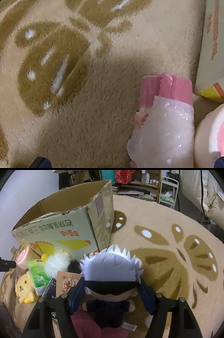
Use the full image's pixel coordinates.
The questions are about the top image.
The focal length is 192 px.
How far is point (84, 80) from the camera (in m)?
0.164
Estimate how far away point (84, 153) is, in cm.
15.0
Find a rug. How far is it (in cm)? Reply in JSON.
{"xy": [43, 118], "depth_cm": 15.8}
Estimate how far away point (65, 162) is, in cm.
14.7
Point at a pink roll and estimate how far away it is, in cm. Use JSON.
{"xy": [162, 164], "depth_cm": 12.9}
